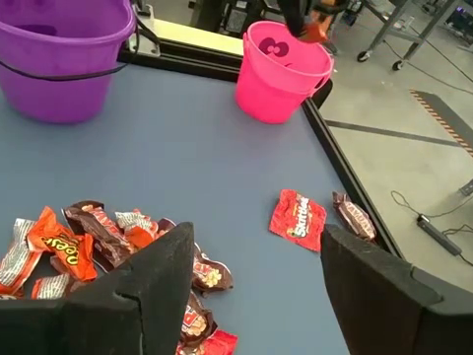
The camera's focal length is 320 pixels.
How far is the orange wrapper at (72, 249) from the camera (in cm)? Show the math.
Real size ≈ 5.8 cm
Edges: (35, 225), (93, 263)
Size in the image = √((93 − 35)² + (263 − 225)²) = 69 px
Distance = focal length × real size / size in the image = 320 × 5.8 / 69 = 26.9 cm
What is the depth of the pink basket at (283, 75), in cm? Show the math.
Real size ≈ 12.1 cm
Edges: (243, 57), (311, 95)
Size in the image = √((311 − 243)² + (95 − 57)²) = 78 px
Distance = focal length × real size / size in the image = 320 × 12.1 / 78 = 49.6 cm
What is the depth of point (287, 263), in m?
0.38
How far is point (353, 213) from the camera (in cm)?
44.7
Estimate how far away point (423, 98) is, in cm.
335.0
